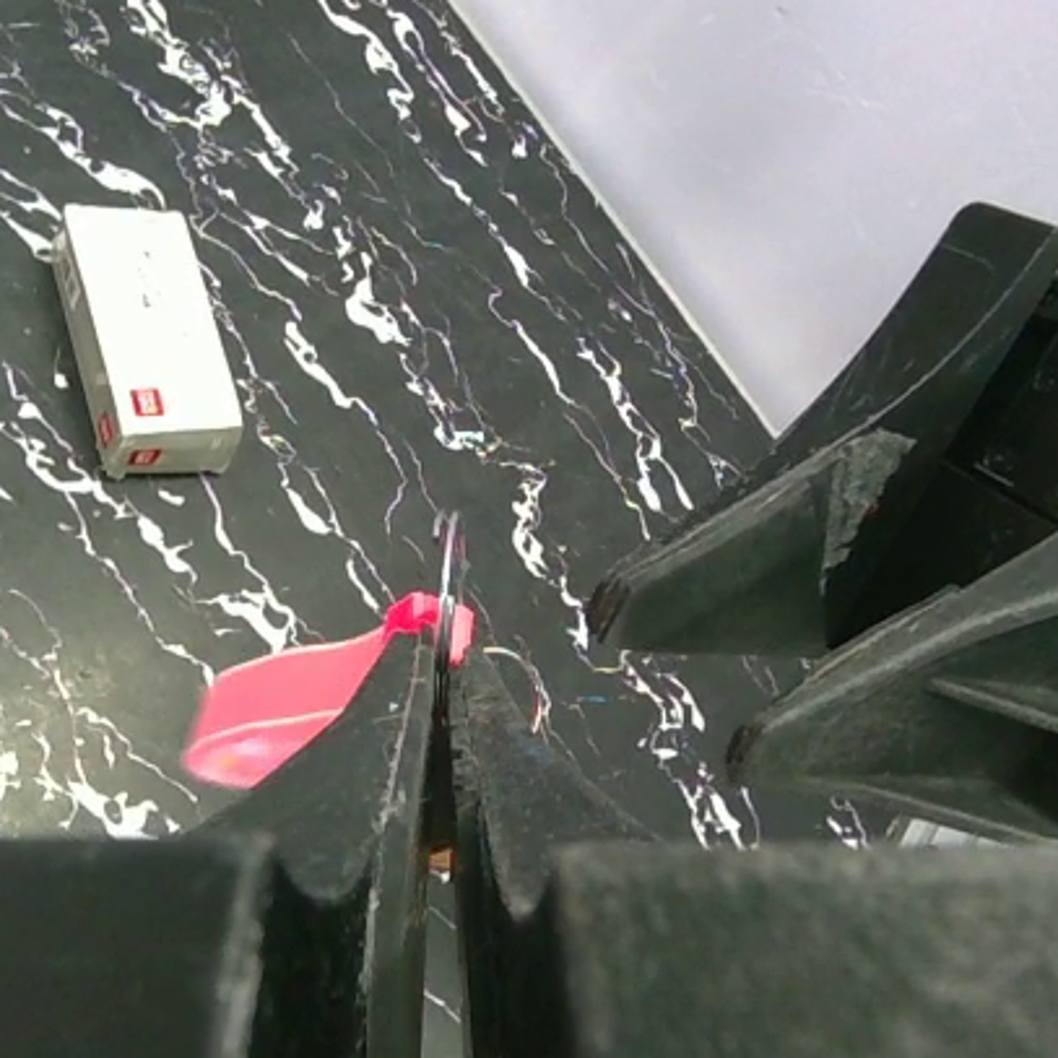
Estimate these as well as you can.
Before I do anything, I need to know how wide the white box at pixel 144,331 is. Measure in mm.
My estimate is 58 mm.
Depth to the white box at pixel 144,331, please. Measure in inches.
16.7 in.
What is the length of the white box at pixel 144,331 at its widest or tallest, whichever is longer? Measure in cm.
close to 11.8 cm
